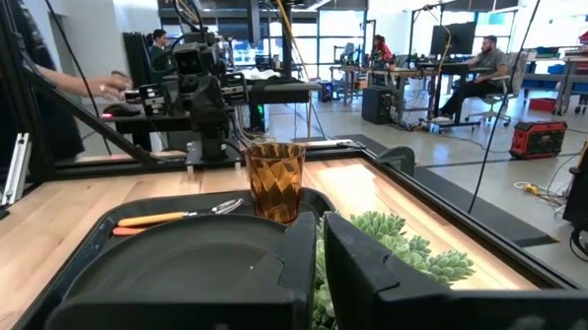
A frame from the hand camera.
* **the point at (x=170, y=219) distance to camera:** 0.50 m.
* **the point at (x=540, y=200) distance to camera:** 2.63 m.
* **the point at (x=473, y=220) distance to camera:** 0.47 m.
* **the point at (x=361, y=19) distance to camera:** 5.53 m.
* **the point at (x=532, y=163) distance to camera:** 3.51 m.
